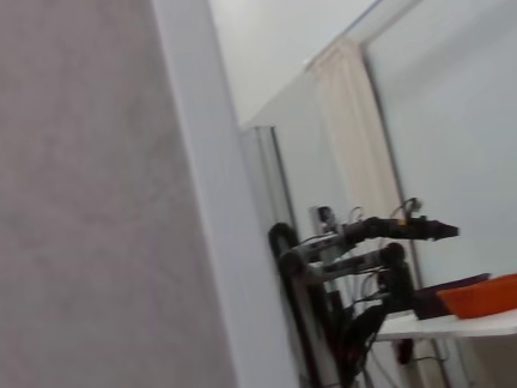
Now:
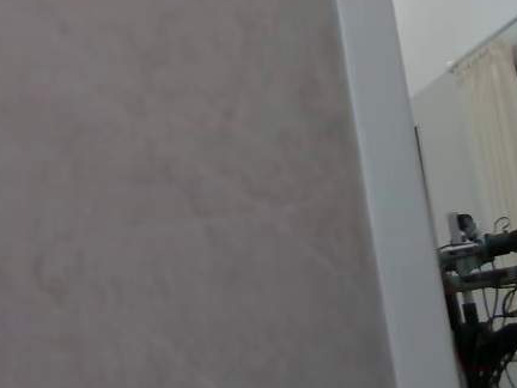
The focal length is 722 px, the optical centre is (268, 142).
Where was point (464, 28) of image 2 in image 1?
[316, 26]
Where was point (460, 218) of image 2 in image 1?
[320, 211]
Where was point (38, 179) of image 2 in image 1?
out of view
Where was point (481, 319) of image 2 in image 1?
[345, 305]
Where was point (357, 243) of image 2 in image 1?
[193, 257]
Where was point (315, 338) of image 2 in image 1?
[156, 355]
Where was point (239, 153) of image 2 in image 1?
[67, 179]
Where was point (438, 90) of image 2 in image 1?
[297, 87]
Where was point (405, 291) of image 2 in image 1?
[242, 298]
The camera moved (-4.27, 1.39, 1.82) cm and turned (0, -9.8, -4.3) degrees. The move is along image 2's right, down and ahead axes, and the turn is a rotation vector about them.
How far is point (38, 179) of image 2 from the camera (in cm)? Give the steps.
In image 1: out of view, so can't triangulate
Estimated depth ≈ 62.1 cm
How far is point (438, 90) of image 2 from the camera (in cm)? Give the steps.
In image 1: (297, 87)
Lens distortion: small
With the camera's turn undone = (297, 87) rotated by (0, 9.8, 4.3) degrees = (427, 93)
Disparity in x = 427 - 438 = -11 px
Pixels from centre = 427 - 268 = 159 px
Depth = (focal length × move right - pixels from centre × move ahead) / disparity = (722 × (-4.27) - 159 × 1.82) / (-11) = (-3082.94 - 289.38) / (-11) = -3372.32 / (-11) = 306.6 cm
